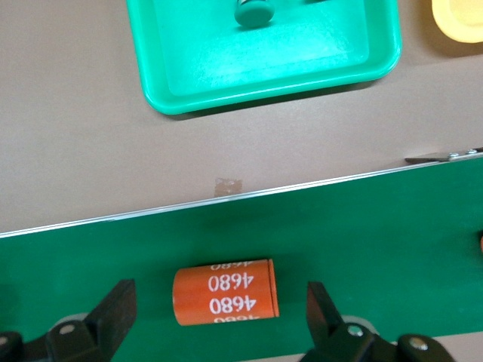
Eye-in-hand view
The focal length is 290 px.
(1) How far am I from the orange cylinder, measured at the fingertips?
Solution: roughly 62 millimeters
